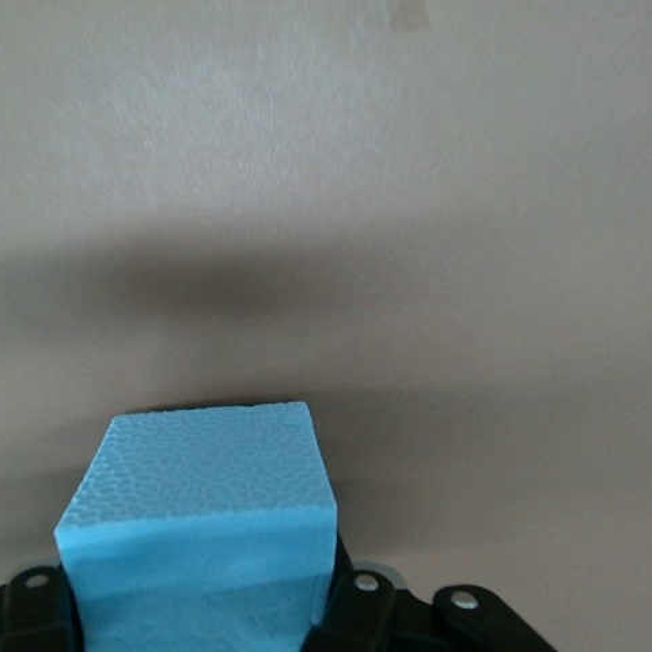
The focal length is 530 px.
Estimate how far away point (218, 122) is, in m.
0.152
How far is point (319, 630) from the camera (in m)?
0.091
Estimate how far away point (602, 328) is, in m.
0.174
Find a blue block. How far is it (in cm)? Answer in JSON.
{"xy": [194, 533], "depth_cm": 11.3}
